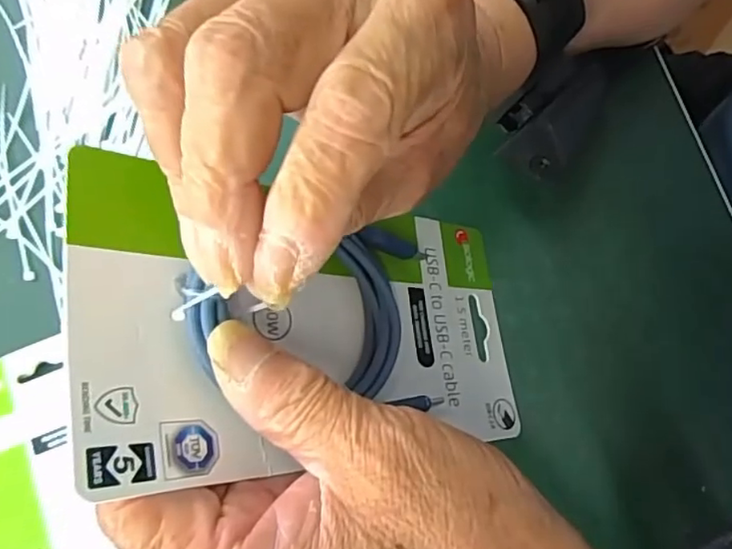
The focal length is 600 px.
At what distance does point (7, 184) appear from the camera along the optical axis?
351mm

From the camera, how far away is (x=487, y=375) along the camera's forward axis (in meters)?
0.262

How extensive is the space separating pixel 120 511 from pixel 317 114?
0.361ft

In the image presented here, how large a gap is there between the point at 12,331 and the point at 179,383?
0.195 metres

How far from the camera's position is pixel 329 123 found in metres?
0.132

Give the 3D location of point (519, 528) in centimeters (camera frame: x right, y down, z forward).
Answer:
(4.2, 6.9, 15.8)

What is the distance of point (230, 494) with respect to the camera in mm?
176

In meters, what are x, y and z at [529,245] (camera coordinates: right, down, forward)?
(0.087, -0.015, 0.310)

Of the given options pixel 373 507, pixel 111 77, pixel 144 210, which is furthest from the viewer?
pixel 111 77

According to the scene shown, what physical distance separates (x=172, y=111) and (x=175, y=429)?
0.285 ft

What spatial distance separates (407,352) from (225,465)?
0.285 feet

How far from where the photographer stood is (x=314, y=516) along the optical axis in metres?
0.162

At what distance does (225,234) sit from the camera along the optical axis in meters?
0.143

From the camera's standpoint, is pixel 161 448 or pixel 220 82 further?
pixel 161 448

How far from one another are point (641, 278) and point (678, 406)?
6.7 cm

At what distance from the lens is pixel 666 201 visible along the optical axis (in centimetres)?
30.3

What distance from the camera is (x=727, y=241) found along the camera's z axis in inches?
11.50

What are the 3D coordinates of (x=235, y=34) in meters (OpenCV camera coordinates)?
(-0.027, -0.051, 0.132)

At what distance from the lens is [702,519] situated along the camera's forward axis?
0.870 ft

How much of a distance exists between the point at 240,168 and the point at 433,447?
8.7cm

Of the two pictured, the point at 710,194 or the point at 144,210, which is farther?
the point at 710,194

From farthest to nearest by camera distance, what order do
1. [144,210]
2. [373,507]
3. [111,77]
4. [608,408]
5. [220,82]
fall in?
1. [111,77]
2. [608,408]
3. [144,210]
4. [373,507]
5. [220,82]

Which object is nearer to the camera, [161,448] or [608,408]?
[161,448]
